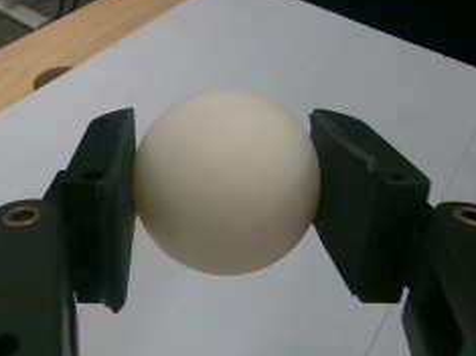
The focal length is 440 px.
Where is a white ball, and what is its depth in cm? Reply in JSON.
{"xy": [225, 185], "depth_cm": 9.5}
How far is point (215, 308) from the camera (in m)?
0.241
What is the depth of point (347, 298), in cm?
25.0
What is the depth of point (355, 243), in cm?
8.8
